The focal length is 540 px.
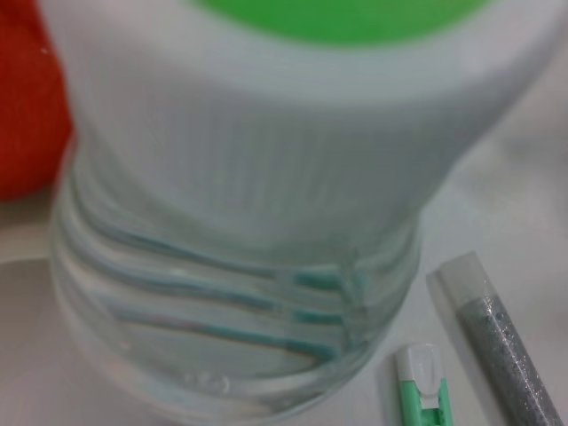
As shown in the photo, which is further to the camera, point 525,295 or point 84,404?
point 525,295

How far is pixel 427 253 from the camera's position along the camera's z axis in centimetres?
21.4

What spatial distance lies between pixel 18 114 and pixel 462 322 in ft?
0.553

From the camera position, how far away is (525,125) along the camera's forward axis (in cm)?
24.0

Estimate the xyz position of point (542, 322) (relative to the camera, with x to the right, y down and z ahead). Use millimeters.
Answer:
(102, 41, 211)

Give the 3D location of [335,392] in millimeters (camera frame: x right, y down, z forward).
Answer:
(20, 63, 193)

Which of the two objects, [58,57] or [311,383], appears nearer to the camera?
[58,57]

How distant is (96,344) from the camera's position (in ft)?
0.603

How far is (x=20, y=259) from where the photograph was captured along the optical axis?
192 mm

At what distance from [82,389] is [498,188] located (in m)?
0.178

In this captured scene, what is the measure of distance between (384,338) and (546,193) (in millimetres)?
96

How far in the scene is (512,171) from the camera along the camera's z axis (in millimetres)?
231

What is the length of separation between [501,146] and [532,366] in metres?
0.091

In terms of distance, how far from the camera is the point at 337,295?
20.1 cm

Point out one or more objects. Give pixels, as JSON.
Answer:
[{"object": "green-topped white cap", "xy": [249, 204]}]

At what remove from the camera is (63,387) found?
0.184 metres

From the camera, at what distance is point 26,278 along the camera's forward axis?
0.192m
